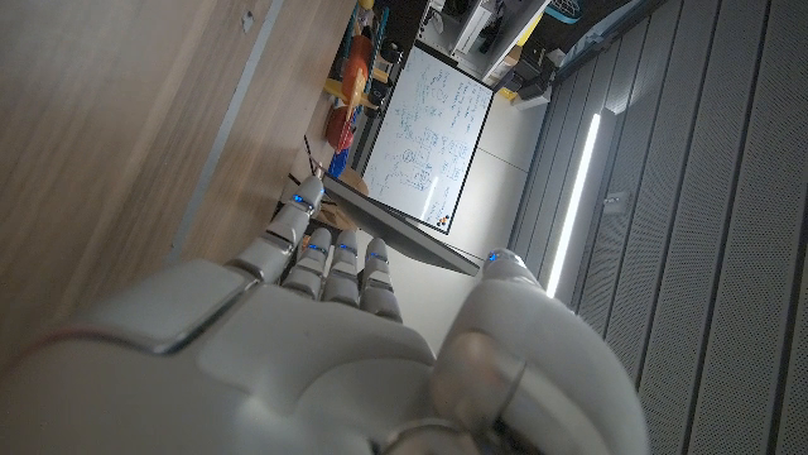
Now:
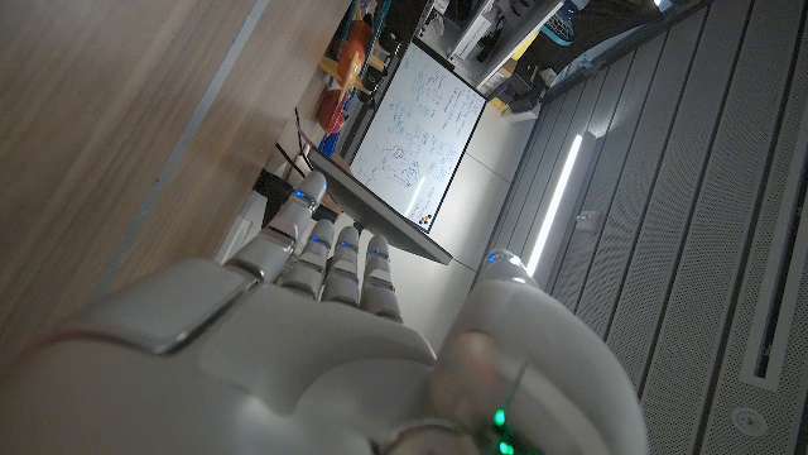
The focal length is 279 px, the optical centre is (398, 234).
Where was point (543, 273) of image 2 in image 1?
[572, 264]
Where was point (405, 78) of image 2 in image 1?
[409, 82]
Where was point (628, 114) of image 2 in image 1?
[648, 85]
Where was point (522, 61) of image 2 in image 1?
[527, 46]
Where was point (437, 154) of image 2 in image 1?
[448, 153]
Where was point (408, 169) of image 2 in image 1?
[421, 173]
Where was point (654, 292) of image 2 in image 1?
[699, 274]
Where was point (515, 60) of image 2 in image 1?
[520, 46]
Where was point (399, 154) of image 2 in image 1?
[410, 159]
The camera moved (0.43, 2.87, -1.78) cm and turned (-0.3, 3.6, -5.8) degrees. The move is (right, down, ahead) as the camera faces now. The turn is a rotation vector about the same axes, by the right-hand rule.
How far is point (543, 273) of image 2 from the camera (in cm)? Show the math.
Same point in image 1: (572, 264)
Lens distortion: small
Corrected for the turn = (572, 264) rotated by (0.3, -3.6, 5.8) degrees = (545, 277)
Disparity in y = 277 - 273 = 4 px, too small to triangulate
Estimated depth ~ 183.4 cm
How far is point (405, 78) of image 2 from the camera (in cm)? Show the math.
Same point in image 1: (409, 82)
Lens distortion: small, but non-square pixels can throw off triangulation
Estimated depth ~ 208.7 cm
